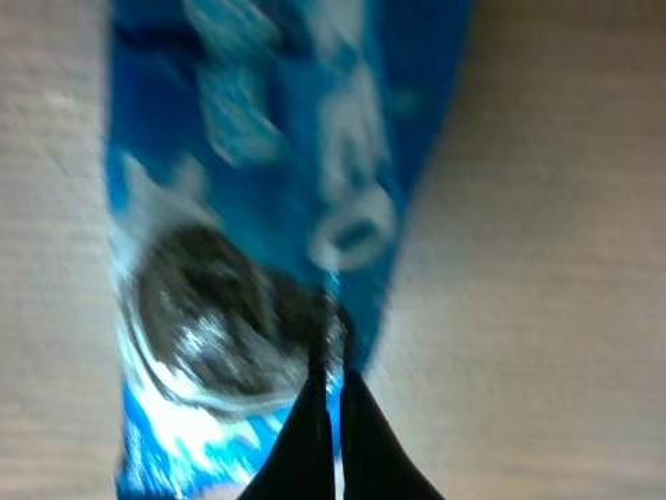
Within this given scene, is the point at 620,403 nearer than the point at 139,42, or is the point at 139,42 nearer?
the point at 139,42

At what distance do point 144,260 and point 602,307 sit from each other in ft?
0.366

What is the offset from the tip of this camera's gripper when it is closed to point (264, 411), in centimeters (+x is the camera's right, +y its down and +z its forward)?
(-1.2, 0.0, 0.2)

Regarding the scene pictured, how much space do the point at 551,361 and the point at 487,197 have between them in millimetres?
59

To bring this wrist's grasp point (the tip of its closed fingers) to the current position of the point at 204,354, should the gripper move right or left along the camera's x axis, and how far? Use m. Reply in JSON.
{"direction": "left", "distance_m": 0.024}

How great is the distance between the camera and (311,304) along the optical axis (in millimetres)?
90

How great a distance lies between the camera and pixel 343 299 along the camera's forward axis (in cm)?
9.1

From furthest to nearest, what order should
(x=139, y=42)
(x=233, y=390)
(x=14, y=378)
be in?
1. (x=14, y=378)
2. (x=233, y=390)
3. (x=139, y=42)

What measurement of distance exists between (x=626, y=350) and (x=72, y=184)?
0.146 metres

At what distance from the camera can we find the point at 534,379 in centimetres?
13.2

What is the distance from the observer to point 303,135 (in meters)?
0.080

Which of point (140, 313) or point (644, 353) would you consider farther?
point (644, 353)

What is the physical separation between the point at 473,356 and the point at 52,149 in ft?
0.370

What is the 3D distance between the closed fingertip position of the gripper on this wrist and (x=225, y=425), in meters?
0.022

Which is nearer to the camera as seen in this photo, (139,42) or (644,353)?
(139,42)

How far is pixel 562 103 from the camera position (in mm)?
87

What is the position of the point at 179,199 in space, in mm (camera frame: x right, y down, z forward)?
(-29, -9, 83)

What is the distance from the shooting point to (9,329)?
0.111m

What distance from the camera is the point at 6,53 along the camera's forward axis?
76 millimetres

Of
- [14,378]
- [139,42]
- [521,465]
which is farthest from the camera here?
[521,465]

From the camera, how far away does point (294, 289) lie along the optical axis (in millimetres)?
88

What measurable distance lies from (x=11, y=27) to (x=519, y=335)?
129 millimetres

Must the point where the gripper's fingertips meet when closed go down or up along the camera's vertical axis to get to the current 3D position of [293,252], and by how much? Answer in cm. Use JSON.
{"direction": "up", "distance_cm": 3.4}

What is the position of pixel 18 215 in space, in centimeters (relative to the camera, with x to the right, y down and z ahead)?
(-6.7, -0.7, 9.4)

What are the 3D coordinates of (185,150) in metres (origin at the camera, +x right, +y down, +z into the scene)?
(-0.027, -0.018, 0.080)

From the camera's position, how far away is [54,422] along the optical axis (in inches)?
5.20

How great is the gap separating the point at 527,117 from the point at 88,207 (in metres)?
0.091
